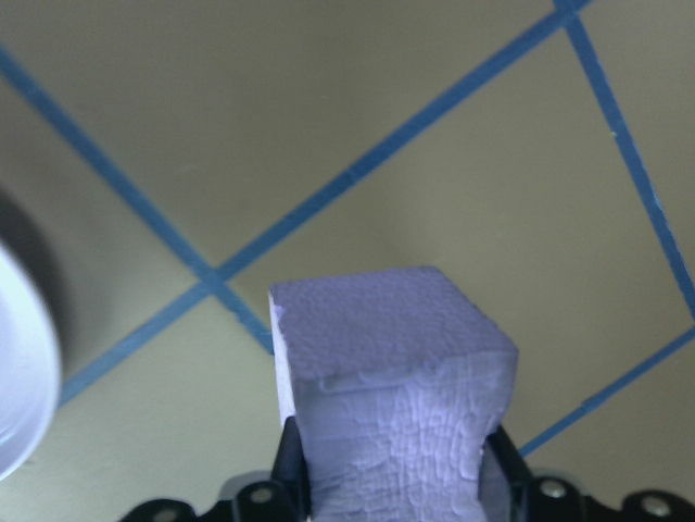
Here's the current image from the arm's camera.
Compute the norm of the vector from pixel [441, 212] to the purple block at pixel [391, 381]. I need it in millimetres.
183 millimeters
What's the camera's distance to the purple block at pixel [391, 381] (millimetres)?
118 millimeters
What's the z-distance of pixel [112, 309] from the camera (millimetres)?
271 millimeters
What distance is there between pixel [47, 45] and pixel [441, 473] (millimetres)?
239 millimeters
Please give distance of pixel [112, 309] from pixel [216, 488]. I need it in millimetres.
139 millimeters
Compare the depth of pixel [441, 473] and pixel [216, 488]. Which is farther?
Pixel [216, 488]
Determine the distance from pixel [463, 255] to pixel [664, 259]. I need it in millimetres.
142 millimeters
